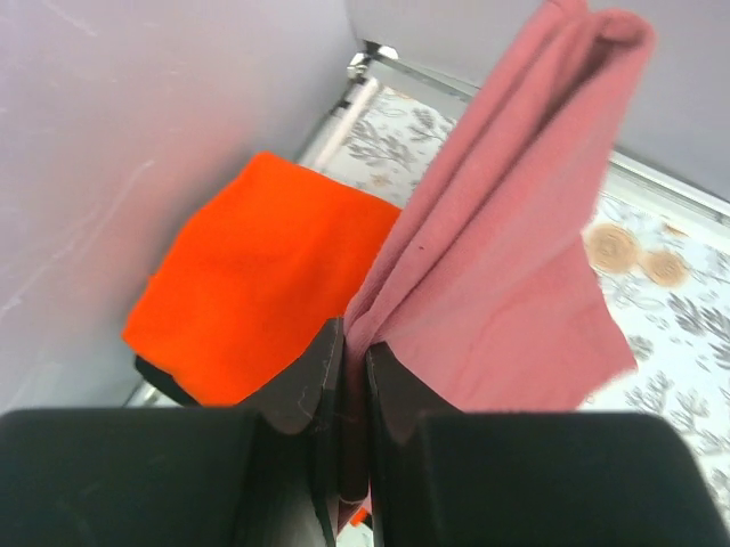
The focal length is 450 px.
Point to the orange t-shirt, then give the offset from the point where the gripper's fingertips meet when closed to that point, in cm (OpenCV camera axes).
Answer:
(262,285), offset (-6.7, -1.2, 17.8)

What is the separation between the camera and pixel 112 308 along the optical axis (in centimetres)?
34.3

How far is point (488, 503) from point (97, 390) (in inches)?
16.81

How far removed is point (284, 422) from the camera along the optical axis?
68mm

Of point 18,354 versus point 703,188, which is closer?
point 18,354

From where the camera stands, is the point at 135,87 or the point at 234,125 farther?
the point at 234,125

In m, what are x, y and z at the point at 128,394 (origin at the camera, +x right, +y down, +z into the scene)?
(-0.216, 0.111, 0.421)

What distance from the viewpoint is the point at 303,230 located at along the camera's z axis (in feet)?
1.10

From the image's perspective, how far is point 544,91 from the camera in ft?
0.45

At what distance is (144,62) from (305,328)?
0.19 metres

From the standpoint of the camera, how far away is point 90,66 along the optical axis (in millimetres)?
230

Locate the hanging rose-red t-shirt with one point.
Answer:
(513, 250)

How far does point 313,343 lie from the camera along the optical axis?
11.9cm

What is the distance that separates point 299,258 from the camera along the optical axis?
0.33 m

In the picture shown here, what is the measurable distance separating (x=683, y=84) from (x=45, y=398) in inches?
19.40

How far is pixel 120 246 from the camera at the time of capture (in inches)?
12.46

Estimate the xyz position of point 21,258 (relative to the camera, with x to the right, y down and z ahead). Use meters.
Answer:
(-0.193, -0.011, 0.255)

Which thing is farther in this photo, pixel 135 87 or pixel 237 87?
pixel 237 87

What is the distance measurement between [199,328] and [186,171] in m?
0.12
